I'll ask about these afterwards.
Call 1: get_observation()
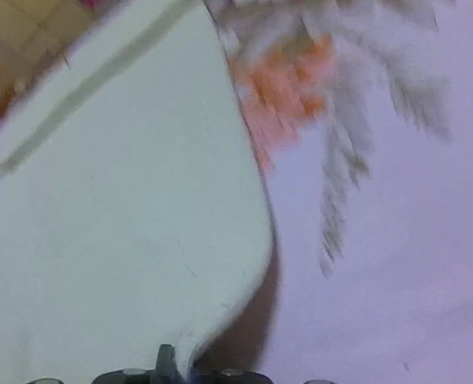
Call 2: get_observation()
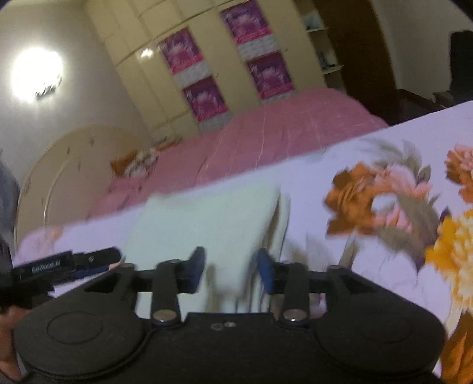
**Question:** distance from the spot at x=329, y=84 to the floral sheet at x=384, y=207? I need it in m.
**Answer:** 2.579 meters

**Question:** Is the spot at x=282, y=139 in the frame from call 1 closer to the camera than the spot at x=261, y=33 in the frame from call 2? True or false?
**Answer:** true

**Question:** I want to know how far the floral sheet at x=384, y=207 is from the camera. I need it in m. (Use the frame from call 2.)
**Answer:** 0.175 meters

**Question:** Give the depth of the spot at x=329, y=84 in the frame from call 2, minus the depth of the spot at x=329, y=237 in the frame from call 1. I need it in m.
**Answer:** 1.936 meters

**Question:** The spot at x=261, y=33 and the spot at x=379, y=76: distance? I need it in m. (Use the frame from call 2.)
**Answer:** 1.647 meters

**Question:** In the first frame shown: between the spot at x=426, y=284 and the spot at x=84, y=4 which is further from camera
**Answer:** the spot at x=84, y=4

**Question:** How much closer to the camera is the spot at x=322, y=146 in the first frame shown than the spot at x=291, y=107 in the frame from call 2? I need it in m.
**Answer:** 1.237 meters

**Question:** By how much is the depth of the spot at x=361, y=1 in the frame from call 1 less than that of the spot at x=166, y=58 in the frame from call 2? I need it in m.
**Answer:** 1.594 meters

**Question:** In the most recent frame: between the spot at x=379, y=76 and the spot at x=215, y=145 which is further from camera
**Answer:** the spot at x=379, y=76

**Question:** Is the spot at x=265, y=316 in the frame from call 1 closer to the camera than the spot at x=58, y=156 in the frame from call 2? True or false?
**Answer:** true

